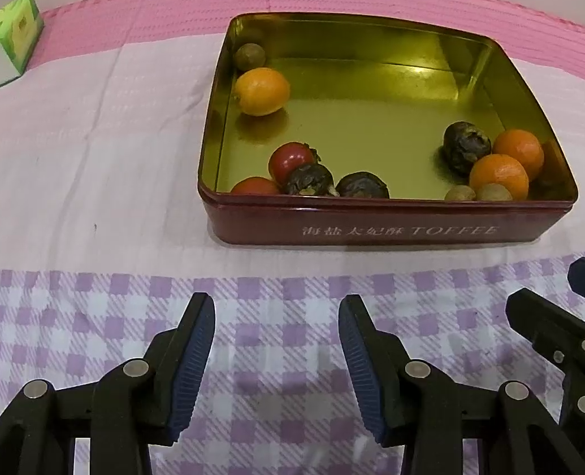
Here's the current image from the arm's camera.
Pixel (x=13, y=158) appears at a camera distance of 23.1 centimetres.
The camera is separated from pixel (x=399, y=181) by 22.7 centimetres.
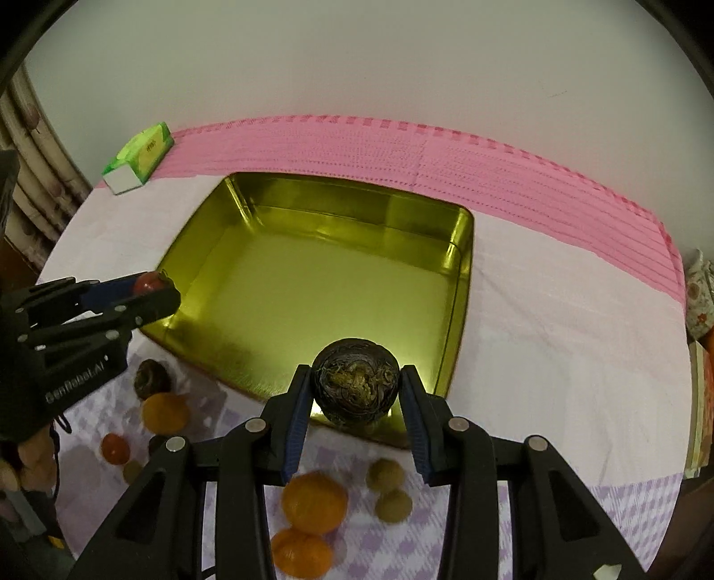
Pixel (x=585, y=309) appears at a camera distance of 20.0 centimetres.
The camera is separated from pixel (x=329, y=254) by 24.1 centimetres.
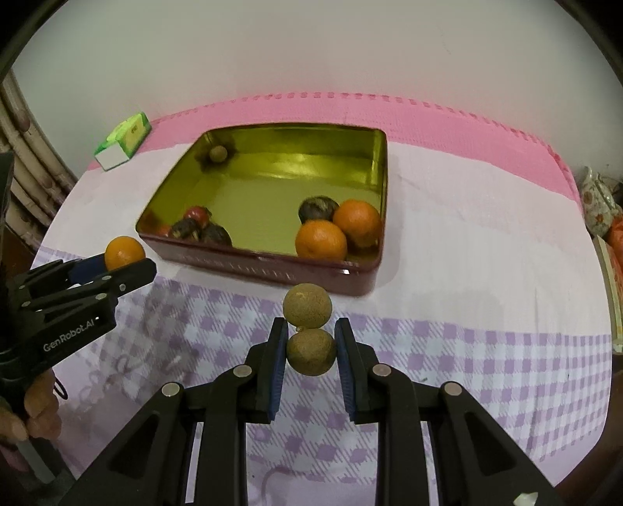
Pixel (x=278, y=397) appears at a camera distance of 7.8 centimetres.
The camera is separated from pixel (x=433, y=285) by 19.1 centimetres.
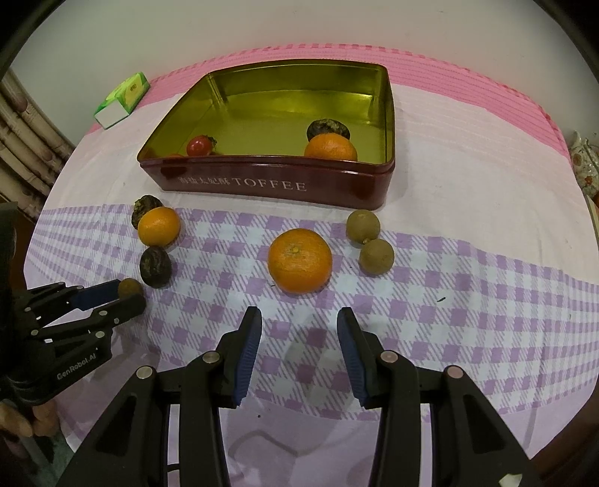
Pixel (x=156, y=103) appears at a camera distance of 32.2 centimetres.
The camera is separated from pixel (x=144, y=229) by 16.7 centimetres.
